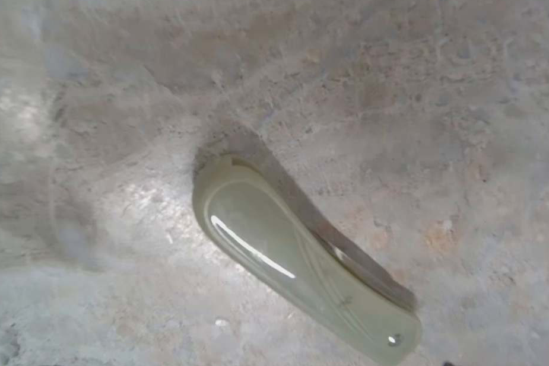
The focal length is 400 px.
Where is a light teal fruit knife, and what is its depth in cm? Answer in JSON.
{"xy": [246, 219], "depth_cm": 10.8}
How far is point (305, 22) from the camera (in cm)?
9.5
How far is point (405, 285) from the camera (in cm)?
13.5
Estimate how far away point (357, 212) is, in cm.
12.0
